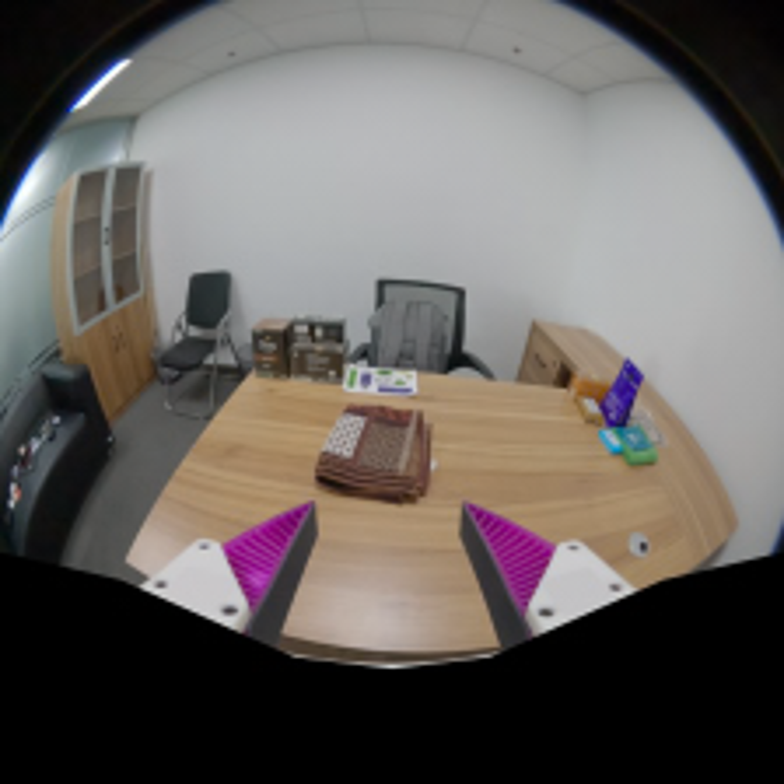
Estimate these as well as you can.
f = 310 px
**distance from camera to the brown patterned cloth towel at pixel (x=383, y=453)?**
0.541 m

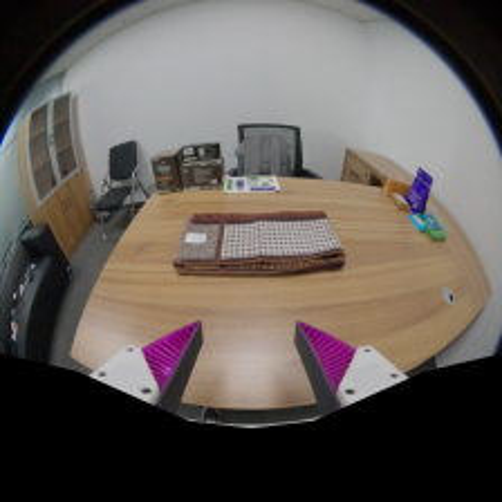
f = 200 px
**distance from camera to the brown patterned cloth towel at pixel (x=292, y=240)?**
0.437 m

